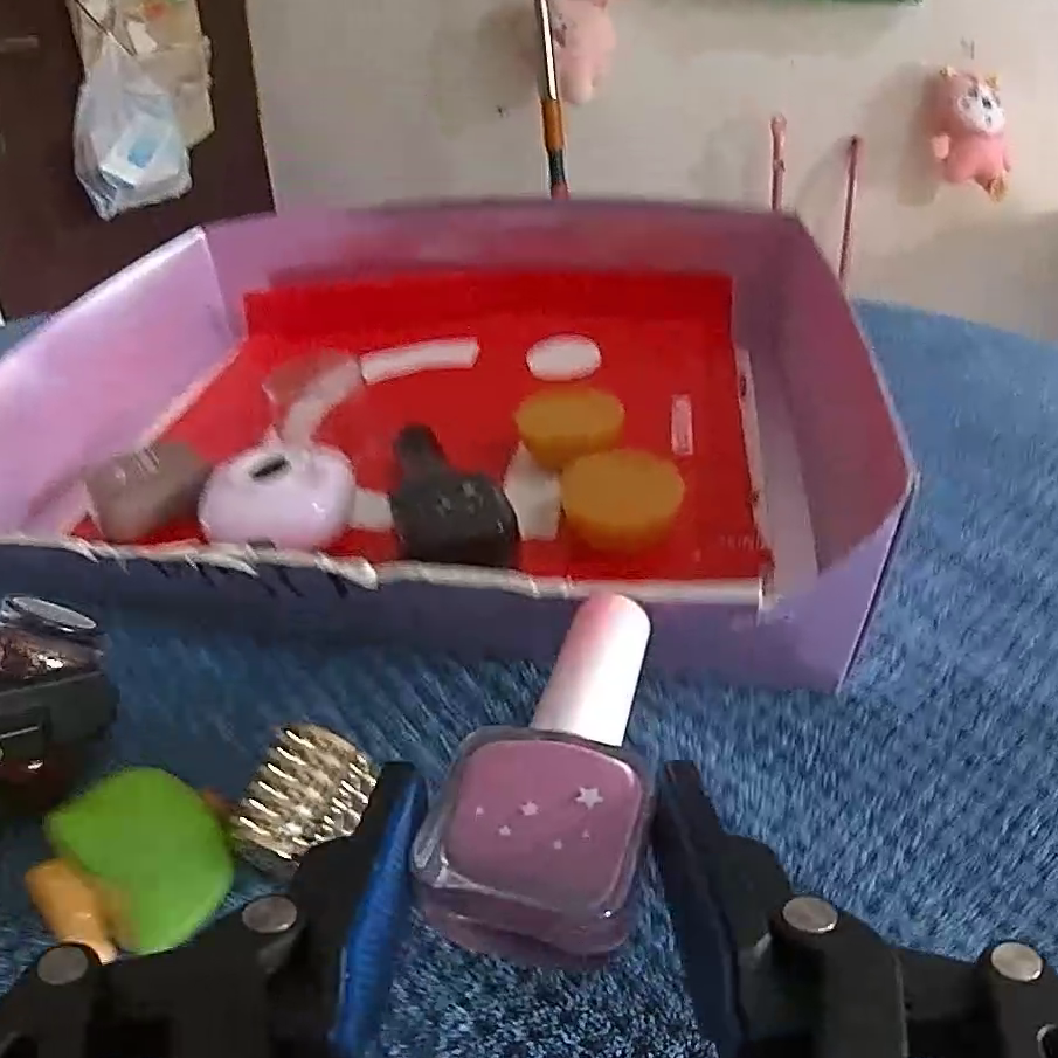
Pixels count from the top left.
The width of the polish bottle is 33 mm.
